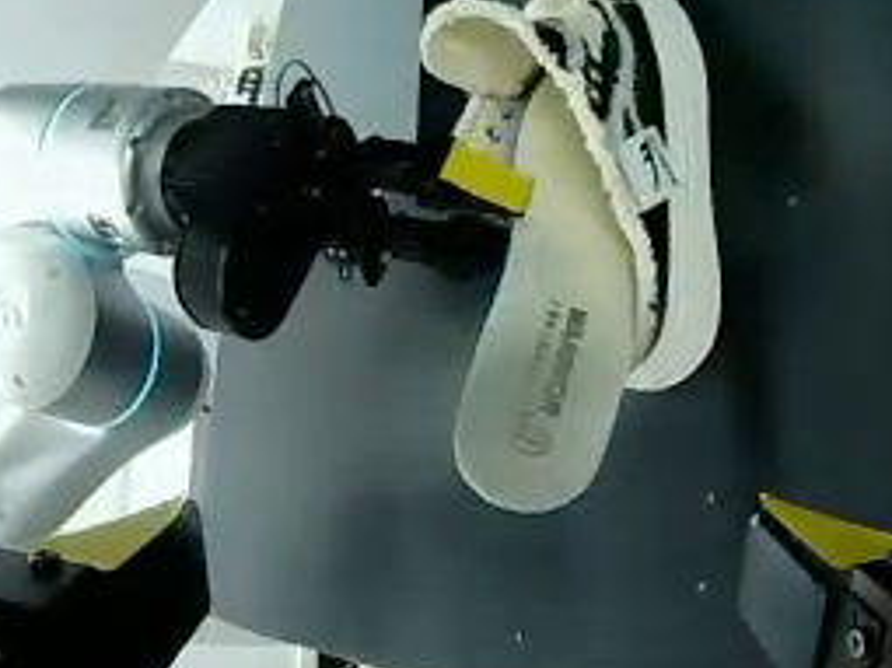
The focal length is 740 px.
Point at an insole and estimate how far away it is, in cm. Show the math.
Pixel: (550, 368)
Edges: (498, 291), (632, 319)
Size in pixels = √((632 − 498)² + (319 − 291)²) = 137 px
True size ≈ 5.7 cm
Depth = focal length × true size / size in pixels = 740 × 5.7 / 137 = 30.8 cm
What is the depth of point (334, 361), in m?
0.61
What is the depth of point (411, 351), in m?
0.53
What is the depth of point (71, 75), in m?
1.60
